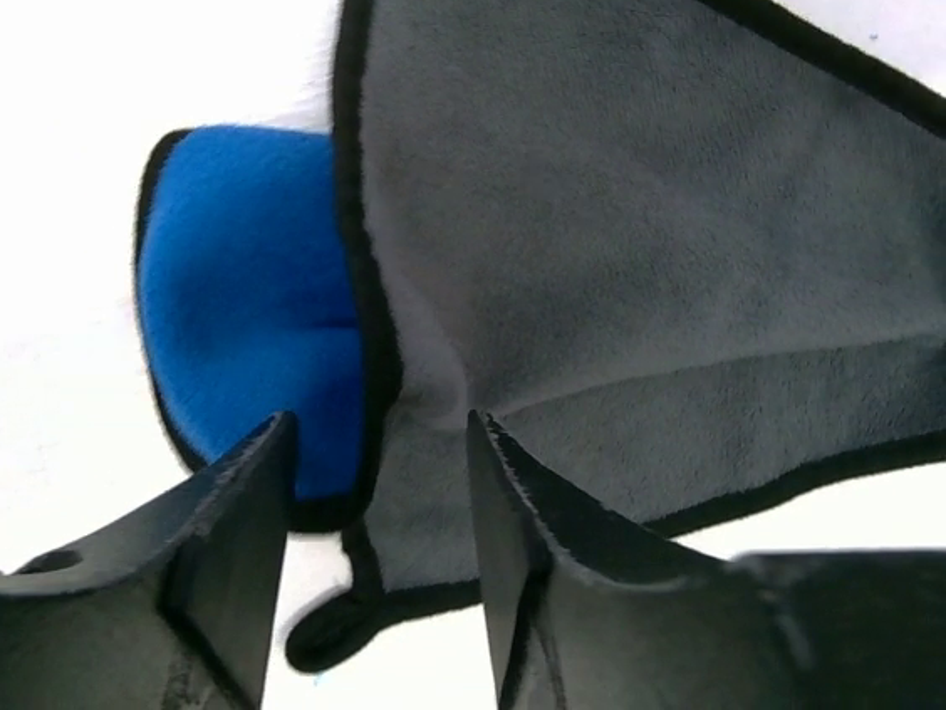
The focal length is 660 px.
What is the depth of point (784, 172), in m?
0.217
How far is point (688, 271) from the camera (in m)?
0.218
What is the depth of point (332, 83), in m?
0.192
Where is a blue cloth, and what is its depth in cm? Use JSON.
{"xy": [244, 274], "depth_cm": 17.3}
